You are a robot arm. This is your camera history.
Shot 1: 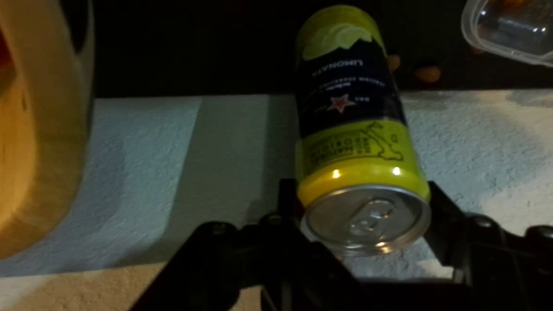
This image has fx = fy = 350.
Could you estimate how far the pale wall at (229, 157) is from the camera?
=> 0.240 m
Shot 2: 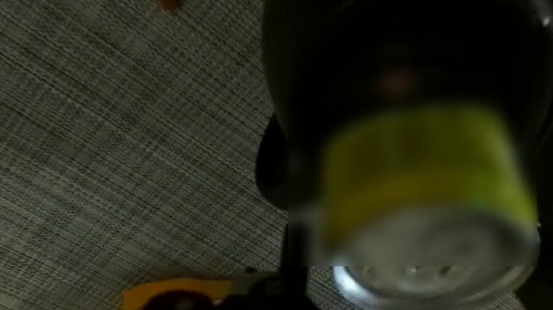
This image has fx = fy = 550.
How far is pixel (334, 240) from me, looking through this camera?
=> 0.138 m
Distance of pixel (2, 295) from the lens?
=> 0.378 m
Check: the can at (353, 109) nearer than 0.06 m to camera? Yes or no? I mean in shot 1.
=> no
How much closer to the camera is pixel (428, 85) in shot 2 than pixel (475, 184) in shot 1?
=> 0.059 m
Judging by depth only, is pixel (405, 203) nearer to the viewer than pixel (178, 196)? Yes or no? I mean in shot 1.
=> yes
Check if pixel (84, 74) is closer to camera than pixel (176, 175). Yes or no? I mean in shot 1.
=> yes
